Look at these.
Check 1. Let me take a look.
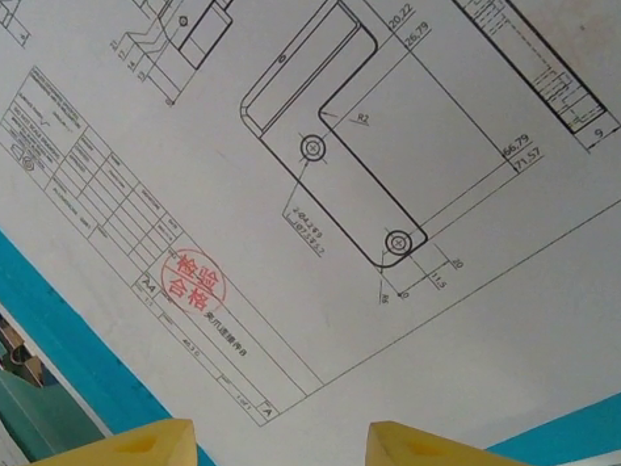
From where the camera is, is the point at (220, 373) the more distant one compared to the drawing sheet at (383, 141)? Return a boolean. true
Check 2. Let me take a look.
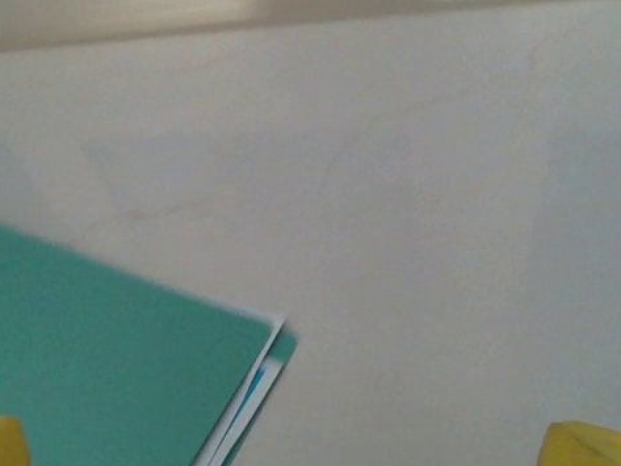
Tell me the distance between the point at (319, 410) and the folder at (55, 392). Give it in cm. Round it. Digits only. 11
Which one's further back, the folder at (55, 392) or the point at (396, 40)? point at (396, 40)
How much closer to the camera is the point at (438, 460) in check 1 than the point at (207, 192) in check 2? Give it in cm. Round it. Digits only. 22
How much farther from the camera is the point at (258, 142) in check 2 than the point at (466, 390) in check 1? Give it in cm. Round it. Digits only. 16
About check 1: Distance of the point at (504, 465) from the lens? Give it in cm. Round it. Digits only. 7
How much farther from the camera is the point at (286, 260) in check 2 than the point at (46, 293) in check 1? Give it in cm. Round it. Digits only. 3
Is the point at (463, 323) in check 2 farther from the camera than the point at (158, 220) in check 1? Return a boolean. true
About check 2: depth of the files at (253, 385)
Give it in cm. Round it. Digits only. 20
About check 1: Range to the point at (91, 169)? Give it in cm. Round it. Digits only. 18
